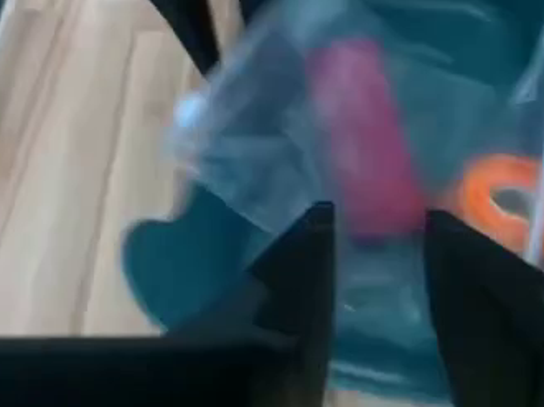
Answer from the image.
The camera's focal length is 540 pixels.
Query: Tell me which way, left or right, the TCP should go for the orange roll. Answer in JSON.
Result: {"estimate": "right"}
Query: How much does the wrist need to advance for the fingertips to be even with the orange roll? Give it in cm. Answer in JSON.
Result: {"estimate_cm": 10.3}
